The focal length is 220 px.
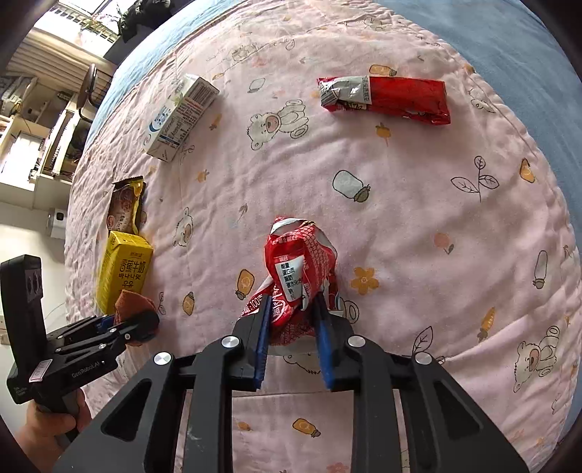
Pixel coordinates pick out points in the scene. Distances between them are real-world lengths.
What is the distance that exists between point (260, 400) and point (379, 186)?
0.615ft

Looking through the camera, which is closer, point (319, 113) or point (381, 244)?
point (381, 244)

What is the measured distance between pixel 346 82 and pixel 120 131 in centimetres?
49.6

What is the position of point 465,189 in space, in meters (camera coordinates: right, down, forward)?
(0.116, -0.036, 0.111)

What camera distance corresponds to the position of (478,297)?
0.101 metres

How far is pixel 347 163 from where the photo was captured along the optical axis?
14.4 centimetres

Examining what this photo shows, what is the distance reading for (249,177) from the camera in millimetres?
177

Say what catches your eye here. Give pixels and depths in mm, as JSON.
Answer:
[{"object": "crumpled red wrapper", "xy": [298, 269], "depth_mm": 97}, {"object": "long red wrapper", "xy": [393, 98], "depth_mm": 117}]

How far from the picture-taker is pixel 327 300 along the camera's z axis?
119mm

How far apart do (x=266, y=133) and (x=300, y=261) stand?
13.2cm

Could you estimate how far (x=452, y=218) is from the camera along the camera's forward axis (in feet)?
0.372

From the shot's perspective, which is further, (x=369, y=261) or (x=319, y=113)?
(x=319, y=113)

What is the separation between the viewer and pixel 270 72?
0.189m

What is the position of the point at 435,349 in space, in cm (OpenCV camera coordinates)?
(9.3, 6.6, 10.8)

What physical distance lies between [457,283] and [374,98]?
13.4 centimetres

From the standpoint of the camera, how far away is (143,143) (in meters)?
0.219

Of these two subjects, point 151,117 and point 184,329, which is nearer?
point 184,329

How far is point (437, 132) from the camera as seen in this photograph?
12.0 cm
